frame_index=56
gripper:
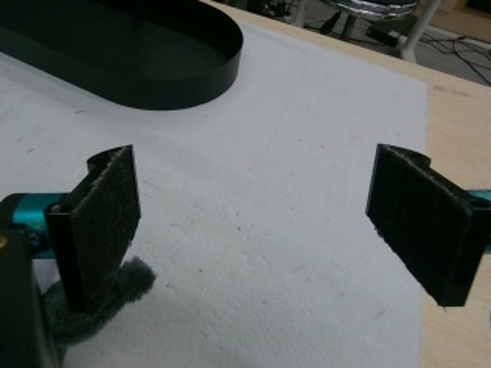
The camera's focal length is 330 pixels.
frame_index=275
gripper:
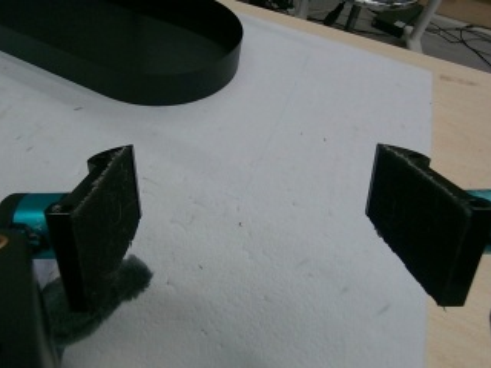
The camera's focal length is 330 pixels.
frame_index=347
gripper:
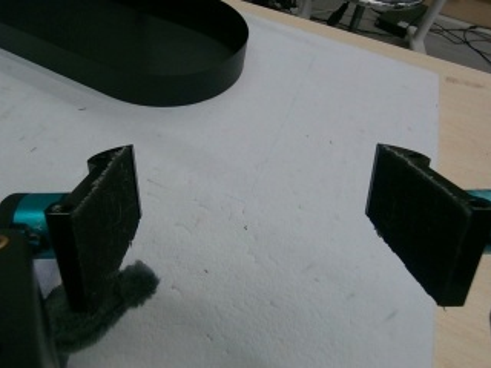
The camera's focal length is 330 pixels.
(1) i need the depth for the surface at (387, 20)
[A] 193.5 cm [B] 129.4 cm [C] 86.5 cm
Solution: A
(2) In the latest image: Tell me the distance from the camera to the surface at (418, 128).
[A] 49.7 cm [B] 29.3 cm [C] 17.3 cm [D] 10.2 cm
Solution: B
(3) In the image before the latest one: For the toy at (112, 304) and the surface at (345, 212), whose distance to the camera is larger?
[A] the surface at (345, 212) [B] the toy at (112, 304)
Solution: A
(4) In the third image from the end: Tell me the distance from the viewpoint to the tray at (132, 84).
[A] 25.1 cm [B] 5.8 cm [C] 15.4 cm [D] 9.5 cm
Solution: A
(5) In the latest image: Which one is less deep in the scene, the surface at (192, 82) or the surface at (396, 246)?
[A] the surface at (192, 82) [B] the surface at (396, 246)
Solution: B
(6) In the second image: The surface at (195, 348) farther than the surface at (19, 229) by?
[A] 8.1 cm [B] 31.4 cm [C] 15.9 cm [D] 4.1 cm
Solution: A
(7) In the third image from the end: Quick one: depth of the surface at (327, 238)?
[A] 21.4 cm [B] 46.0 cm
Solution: A
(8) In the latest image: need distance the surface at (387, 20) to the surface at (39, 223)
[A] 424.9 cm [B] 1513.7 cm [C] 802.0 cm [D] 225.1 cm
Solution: D
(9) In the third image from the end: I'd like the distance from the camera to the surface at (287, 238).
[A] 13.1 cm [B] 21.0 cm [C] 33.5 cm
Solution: B
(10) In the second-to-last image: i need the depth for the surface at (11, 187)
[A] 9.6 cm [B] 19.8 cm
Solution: B
